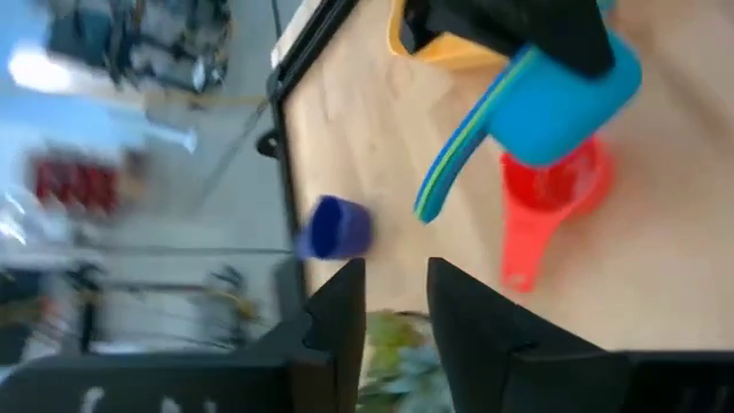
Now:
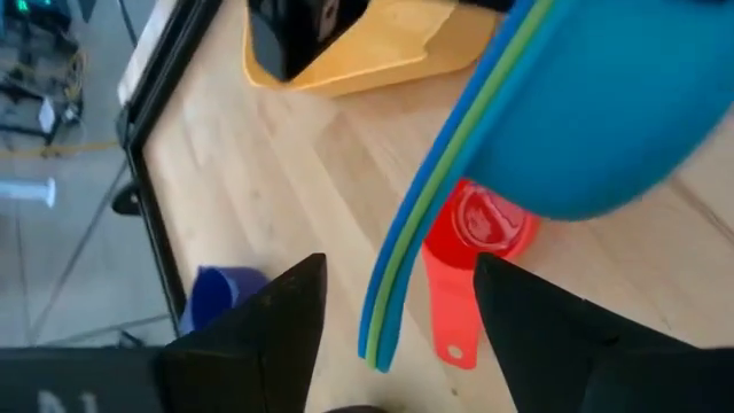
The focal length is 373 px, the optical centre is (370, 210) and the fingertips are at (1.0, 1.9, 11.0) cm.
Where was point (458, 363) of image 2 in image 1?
[518, 287]
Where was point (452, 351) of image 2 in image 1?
[515, 279]
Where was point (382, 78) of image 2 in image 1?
[492, 57]
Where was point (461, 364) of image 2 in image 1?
[520, 288]
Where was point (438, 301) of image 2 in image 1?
[512, 236]
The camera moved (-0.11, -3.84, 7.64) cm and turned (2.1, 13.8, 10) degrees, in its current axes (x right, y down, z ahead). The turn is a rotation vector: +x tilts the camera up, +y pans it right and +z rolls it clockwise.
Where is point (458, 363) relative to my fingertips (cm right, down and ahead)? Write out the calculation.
Match in image 1: (518, 287)
Lens distortion: small
Without the rotation = (518, 287) rotated by (-2.1, -13.8, -10) degrees = (434, 278)
Shift in y = 278 - 363 = -85 px
Pixels from centre = 278 - 210 = 68 px
Depth = (focal length * move down - pixels from centre * move ahead) / shift = (373 * (-3.84) - 68 * 7.64) / (-85) = (-1432.32 - 519.52) / (-85) = -1951.84 / (-85) = 23.0 cm
Right of the camera = (x - centre x) * depth / focal length = (458 - 370) * 23.0 / 373 = 5.4 cm
Down from the camera = (y - centre y) * depth / focal length = (363 - 210) * 23.0 / 373 = 9.4 cm
Offset = (right, down, depth) - fingertips = (5.4, 9.4, 23.0) - (1.0, 1.9, 11.0) = (4.4, 7.5, 12.0) cm
Between the fingers? no
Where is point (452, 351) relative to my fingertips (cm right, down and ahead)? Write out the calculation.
Match in image 1: (515, 279)
Lens distortion: small
Without the rotation = (515, 279) rotated by (-2.1, -13.8, -10) degrees = (430, 271)
Shift in y = 271 - 351 = -80 px
Pixels from centre = 271 - 210 = 61 px
Depth = (focal length * move down - pixels from centre * move ahead) / shift = (373 * (-3.84) - 61 * 7.64) / (-80) = (-1432.32 - 466.04) / (-80) = -1898.36 / (-80) = 23.7 cm
Right of the camera = (x - centre x) * depth / focal length = (452 - 370) * 23.7 / 373 = 5.2 cm
Down from the camera = (y - centre y) * depth / focal length = (351 - 210) * 23.7 / 373 = 9.0 cm
Offset = (right, down, depth) - fingertips = (5.2, 9.0, 23.7) - (1.0, 1.9, 11.0) = (4.2, 7.1, 12.7) cm
Between the fingers? no
